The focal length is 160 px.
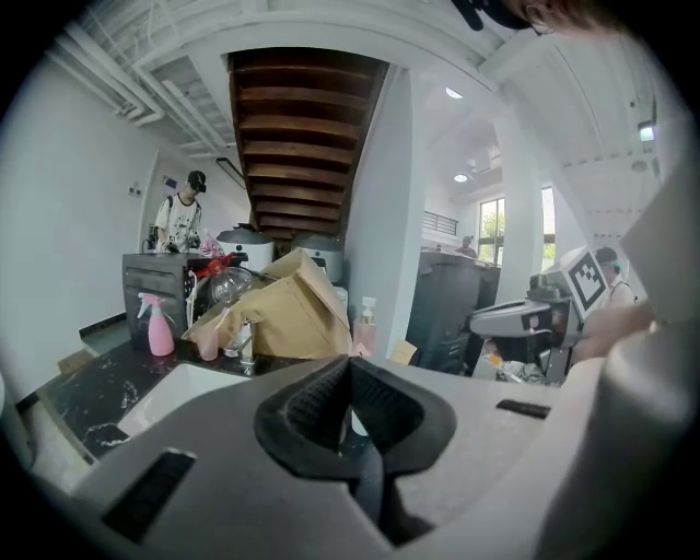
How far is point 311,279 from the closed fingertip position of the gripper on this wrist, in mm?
408

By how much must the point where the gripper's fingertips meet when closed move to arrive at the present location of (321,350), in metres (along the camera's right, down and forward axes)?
(-0.111, 0.207, 0.439)

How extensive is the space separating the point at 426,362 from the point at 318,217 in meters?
2.222

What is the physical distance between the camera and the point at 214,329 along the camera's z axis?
1.409 ft

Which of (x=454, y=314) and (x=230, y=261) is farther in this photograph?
(x=454, y=314)

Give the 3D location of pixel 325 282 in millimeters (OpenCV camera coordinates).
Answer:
(-106, 25, 700)

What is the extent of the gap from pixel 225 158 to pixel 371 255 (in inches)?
109.62

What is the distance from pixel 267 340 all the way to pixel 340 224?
7.676 ft

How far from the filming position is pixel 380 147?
133.3cm

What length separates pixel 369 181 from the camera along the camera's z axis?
1656 millimetres

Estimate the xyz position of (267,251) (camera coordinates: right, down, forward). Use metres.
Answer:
(-0.789, -0.248, 1.465)

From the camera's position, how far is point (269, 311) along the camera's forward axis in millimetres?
485

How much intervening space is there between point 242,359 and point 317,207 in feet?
7.423

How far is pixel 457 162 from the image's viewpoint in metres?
1.381

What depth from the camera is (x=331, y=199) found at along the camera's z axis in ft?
6.859

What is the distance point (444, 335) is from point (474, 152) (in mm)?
1934

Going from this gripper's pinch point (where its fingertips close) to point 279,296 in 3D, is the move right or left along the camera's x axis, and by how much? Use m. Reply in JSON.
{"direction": "left", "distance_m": 0.222}

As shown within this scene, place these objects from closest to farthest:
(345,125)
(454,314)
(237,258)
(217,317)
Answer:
(217,317)
(454,314)
(237,258)
(345,125)

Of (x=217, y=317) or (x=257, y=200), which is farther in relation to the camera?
(x=257, y=200)

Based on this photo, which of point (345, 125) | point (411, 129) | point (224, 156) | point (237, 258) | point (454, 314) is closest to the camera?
point (411, 129)

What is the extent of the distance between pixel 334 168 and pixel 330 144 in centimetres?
29.8

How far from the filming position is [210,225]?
2397 mm

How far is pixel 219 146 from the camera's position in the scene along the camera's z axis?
163.2cm

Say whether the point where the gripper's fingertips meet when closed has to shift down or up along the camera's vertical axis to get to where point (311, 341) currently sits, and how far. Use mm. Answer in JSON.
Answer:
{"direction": "down", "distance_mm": 169}

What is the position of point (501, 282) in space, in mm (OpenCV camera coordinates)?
(1113, 43, 963)

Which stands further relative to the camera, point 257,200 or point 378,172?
point 257,200

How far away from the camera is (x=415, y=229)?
795 mm
